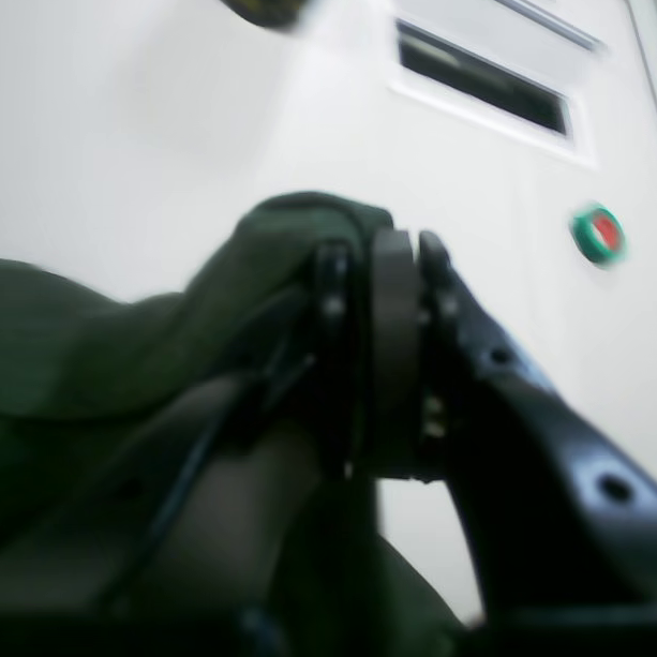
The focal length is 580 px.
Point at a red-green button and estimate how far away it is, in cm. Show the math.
Location: (596, 234)
Endpoints: (585, 211), (613, 261)
Apparent size = √((613 − 585)² + (261 − 211)²) = 57 px
Actual size ≈ 5.1 cm
Depth = focal length × actual size / apparent size = 580 × 5.1 / 57 = 51.9 cm
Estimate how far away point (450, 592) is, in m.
0.329
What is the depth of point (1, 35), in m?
0.307
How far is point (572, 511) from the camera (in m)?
0.061
